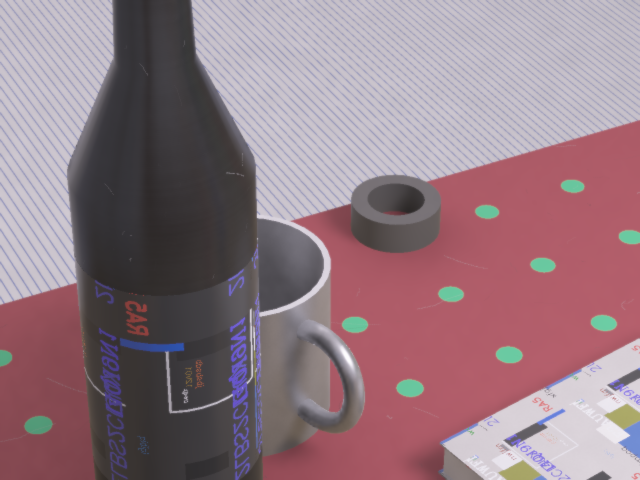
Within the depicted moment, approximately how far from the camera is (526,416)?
86.7cm

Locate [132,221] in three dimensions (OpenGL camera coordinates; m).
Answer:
(-0.072, 0.007, -0.707)

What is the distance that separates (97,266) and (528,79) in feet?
7.208

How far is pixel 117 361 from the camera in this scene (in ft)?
2.468

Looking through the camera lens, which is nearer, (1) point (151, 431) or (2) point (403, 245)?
(1) point (151, 431)

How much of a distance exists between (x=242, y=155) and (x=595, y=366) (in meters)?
0.258

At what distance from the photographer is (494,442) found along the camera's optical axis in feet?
2.795

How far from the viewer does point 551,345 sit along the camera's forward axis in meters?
0.942

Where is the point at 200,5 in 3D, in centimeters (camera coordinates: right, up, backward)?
(-20.1, 39.4, -307.3)

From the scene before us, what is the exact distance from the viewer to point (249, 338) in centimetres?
76.6

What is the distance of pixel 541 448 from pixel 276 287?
0.156 meters

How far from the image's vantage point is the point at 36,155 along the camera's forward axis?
2688 mm

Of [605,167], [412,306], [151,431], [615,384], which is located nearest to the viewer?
[151,431]

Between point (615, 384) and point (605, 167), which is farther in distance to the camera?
point (605, 167)

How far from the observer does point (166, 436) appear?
769 millimetres

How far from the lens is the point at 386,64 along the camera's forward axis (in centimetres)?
290.9

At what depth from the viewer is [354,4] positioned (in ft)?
10.092

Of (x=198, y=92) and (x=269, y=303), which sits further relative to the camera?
(x=269, y=303)

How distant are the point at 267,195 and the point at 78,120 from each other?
0.355m

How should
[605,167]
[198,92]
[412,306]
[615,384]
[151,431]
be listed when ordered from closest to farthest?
1. [198,92]
2. [151,431]
3. [615,384]
4. [412,306]
5. [605,167]

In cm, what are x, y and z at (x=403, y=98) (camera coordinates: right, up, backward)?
(12.9, 21.8, -282.3)

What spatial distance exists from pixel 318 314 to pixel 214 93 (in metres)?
0.167

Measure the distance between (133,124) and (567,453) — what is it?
0.276 metres
